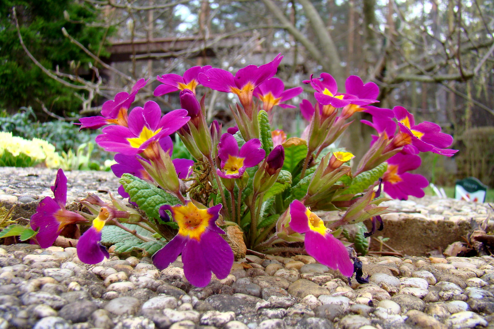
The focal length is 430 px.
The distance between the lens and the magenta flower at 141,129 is 14.4 cm.
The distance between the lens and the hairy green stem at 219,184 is 15.9 cm.
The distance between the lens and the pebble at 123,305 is 12.3 cm.
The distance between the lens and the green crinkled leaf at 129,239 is 17.0 cm.
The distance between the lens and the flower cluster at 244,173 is 14.7 cm.
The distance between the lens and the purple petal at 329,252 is 13.2 cm.
